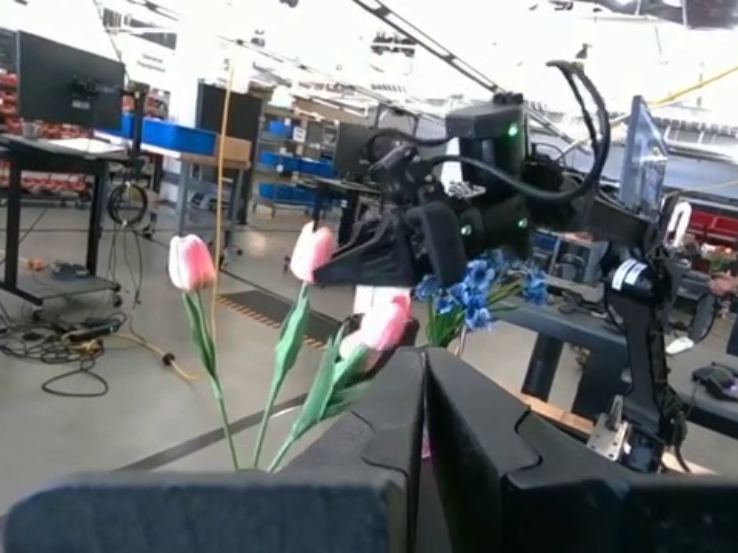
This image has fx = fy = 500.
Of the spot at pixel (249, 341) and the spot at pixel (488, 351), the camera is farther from the spot at pixel (488, 351).
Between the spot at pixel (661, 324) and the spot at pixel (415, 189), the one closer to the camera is the spot at pixel (415, 189).
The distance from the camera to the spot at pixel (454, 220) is 0.4m.
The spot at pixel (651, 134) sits 1.2m from the camera.
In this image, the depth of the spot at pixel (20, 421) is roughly 2.0m.
